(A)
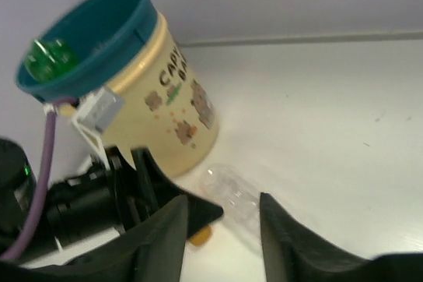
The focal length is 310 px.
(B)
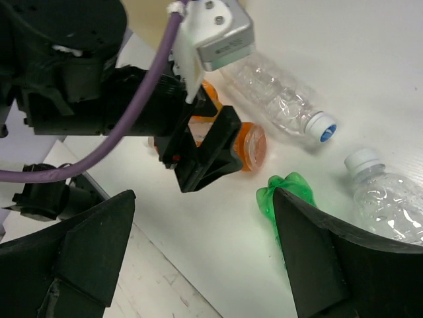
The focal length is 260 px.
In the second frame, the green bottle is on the right.
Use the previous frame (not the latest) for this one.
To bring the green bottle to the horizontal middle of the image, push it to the right.
